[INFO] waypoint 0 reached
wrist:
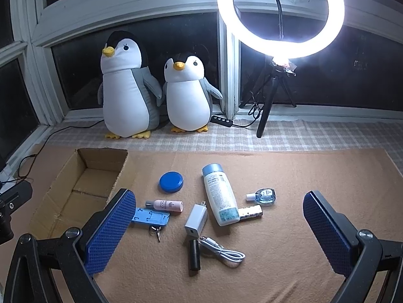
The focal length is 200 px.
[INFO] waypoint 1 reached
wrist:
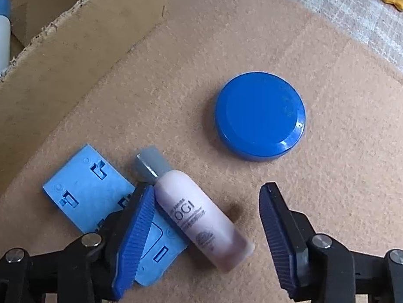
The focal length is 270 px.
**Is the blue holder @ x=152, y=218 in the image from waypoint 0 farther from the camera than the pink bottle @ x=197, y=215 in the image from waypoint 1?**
yes

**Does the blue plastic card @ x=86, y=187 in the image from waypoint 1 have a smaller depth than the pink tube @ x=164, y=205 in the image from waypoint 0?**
yes

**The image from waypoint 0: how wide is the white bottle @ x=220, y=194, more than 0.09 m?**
no

